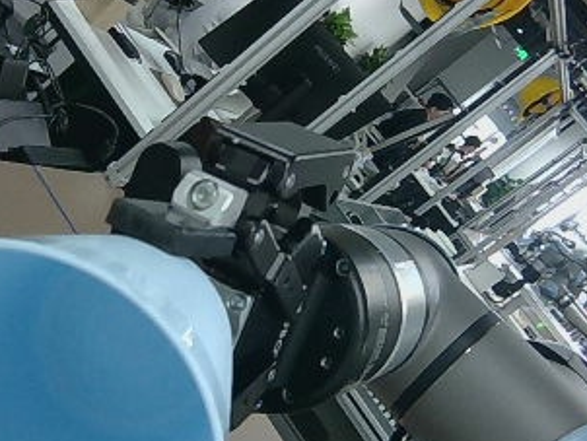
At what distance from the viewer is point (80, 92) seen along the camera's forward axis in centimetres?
161.1

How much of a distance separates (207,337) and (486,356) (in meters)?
0.271

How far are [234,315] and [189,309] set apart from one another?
86mm

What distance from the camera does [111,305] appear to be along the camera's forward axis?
22.7 centimetres

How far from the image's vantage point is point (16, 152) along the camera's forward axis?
1.343 m

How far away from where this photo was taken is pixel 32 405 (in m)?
0.221

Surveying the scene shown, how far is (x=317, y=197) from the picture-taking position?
298mm

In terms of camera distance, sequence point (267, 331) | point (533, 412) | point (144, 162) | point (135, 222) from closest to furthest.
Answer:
point (267, 331), point (135, 222), point (144, 162), point (533, 412)

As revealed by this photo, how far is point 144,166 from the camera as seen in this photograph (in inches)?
14.71

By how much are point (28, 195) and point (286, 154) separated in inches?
41.21

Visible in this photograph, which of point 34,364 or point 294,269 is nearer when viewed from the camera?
point 34,364

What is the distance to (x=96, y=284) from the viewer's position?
225mm

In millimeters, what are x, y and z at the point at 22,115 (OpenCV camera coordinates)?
(-430, -167, 1401)

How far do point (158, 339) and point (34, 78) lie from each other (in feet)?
4.493

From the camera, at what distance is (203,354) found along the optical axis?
0.167 m

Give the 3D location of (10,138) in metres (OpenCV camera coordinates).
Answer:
(-0.431, -0.125, 1.348)

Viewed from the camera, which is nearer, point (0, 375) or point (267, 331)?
point (0, 375)

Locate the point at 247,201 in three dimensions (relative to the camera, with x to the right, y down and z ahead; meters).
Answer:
(-0.013, -0.006, 0.261)

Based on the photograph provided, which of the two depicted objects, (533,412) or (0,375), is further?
(533,412)

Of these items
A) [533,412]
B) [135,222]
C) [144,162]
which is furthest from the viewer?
[533,412]

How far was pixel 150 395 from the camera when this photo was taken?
229 millimetres

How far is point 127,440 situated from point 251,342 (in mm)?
66

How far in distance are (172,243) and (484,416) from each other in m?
0.223
